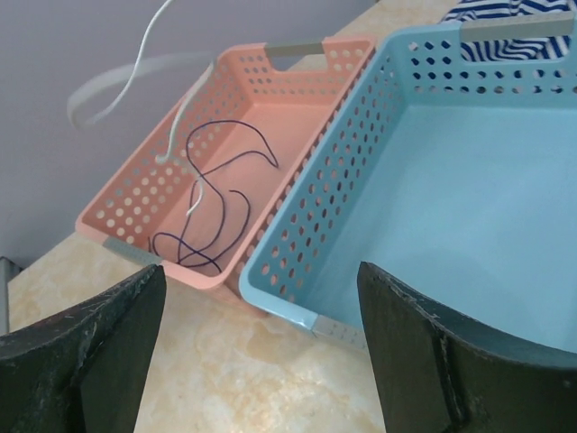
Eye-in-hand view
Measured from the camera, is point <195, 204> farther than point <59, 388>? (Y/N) Y
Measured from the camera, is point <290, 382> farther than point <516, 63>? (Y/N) N
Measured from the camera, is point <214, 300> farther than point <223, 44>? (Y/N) N
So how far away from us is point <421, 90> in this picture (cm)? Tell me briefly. Estimated at 40.3 centimeters.
